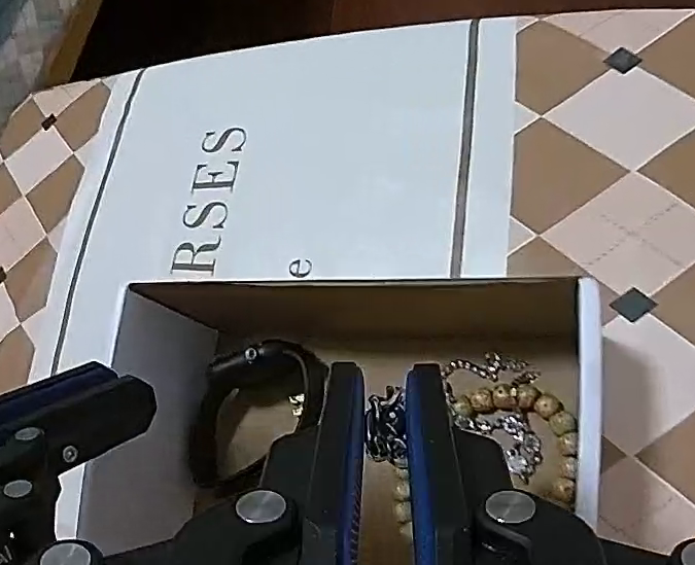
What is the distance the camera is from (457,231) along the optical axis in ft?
0.921

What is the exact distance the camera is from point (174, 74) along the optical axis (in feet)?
1.278

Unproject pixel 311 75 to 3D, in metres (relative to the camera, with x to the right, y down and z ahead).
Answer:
(-0.021, -0.115, 0.343)

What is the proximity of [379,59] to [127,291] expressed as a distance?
18.4 cm

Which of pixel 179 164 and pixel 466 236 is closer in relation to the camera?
pixel 466 236

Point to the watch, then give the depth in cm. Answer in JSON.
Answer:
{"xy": [249, 407], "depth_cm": 28.9}

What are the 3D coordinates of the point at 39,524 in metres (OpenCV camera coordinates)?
(-0.066, 0.053, 0.118)

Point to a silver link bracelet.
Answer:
[385, 427]

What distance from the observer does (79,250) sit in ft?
1.212

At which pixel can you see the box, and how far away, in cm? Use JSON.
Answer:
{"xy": [147, 456], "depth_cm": 25.4}

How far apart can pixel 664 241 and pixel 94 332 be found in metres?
0.298

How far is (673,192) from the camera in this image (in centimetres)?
24.6

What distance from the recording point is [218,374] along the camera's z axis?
0.874ft

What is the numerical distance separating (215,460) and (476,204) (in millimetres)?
169

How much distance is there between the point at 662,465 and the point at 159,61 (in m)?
1.105

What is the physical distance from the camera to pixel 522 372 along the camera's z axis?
247 millimetres

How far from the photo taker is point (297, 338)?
11.25 inches

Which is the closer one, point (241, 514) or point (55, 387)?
point (241, 514)

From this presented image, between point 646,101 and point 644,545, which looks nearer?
point 644,545

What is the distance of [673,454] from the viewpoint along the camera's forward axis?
216 millimetres

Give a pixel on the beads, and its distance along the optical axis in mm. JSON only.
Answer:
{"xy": [524, 402], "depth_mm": 238}
